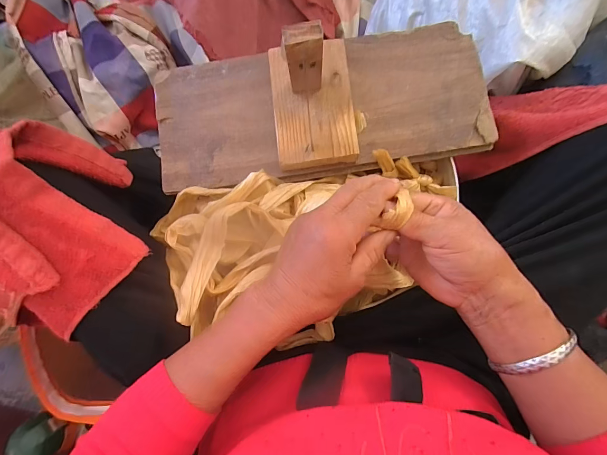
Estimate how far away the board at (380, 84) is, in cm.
33.9
